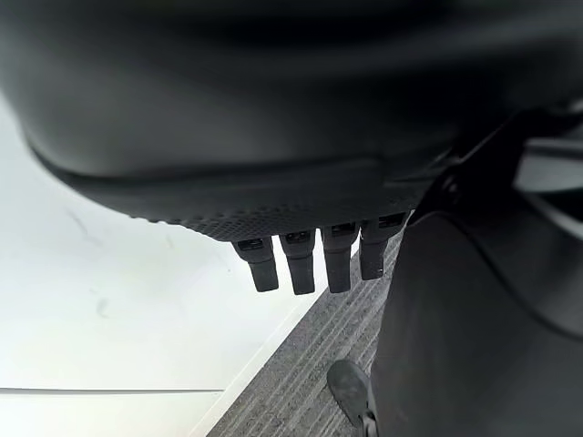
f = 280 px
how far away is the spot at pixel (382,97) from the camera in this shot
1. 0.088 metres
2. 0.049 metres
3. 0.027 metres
2. 0.049 metres
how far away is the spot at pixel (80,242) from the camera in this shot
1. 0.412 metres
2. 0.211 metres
2. 0.211 metres
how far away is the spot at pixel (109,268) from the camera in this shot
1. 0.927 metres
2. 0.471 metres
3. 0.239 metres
3. 0.239 metres
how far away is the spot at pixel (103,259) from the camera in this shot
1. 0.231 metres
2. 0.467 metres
1. 0.231 metres
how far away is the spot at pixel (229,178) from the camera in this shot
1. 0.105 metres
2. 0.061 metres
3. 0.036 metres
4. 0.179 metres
2. 0.061 metres
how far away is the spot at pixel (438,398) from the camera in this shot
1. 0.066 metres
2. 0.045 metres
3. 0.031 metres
1. 0.066 metres
